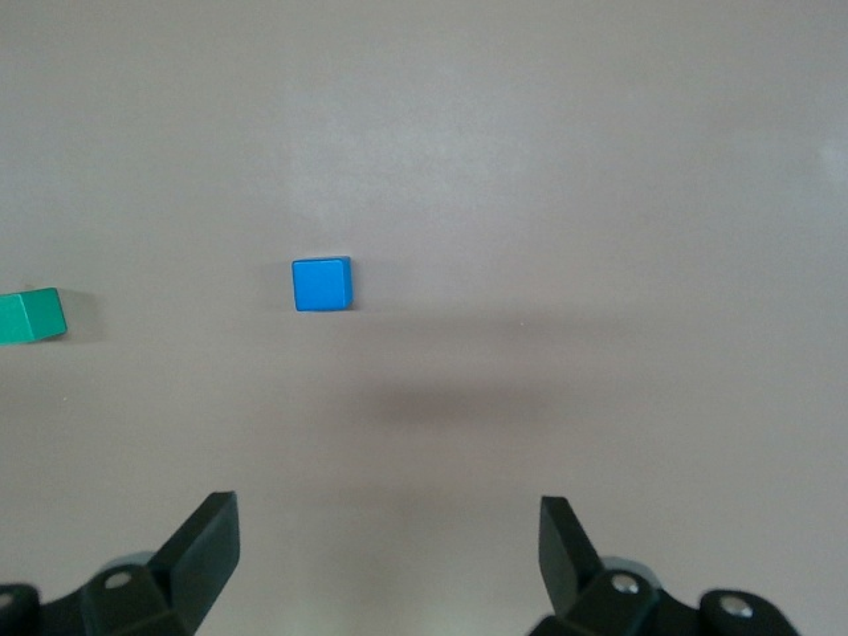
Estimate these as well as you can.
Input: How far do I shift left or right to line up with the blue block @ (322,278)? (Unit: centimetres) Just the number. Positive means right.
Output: -8.8
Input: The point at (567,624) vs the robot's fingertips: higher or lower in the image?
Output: lower
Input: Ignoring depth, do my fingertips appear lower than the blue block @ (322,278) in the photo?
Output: yes
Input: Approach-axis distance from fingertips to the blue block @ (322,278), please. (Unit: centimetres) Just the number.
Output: 34.8
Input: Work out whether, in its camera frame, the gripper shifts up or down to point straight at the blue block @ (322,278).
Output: up
